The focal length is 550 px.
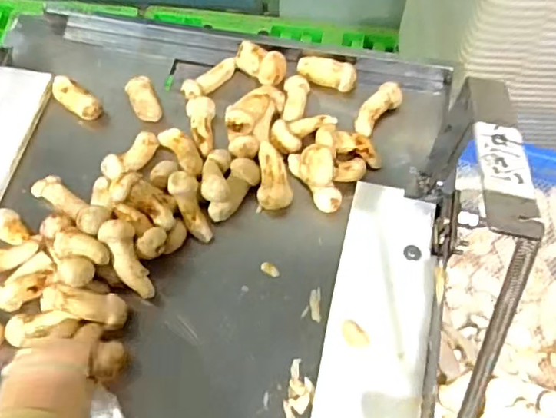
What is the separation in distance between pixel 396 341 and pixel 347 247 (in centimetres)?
10.7

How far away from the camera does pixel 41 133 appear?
26.45 inches

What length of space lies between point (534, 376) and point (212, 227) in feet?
1.595

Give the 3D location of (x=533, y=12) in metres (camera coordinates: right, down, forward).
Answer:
(0.381, -0.293, 0.822)

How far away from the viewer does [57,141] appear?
2.200 feet

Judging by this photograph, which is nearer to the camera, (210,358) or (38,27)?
(210,358)

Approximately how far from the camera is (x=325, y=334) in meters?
0.539

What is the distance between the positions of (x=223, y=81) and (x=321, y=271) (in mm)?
269

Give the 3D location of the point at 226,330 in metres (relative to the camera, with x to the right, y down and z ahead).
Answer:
(-0.053, 0.125, 0.568)

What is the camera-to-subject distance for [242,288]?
58.5 cm

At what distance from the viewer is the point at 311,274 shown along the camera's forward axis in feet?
1.905

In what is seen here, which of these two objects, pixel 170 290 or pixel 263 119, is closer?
pixel 170 290

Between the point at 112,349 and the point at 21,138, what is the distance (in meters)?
0.290

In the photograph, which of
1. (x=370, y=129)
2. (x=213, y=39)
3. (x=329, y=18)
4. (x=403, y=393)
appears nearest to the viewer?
(x=403, y=393)

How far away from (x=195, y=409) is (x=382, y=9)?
1.398 m

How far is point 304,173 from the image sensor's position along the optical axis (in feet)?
1.968

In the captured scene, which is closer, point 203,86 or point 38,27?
point 203,86

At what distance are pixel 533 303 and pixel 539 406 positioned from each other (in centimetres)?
13.8

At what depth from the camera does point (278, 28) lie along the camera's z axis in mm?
1655

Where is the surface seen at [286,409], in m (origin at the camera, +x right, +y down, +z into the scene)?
(0.008, 0.193, 0.529)

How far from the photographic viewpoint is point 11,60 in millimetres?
723

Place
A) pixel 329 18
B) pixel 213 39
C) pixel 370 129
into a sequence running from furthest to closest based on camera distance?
pixel 329 18 → pixel 213 39 → pixel 370 129

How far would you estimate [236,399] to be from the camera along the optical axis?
53.9 centimetres
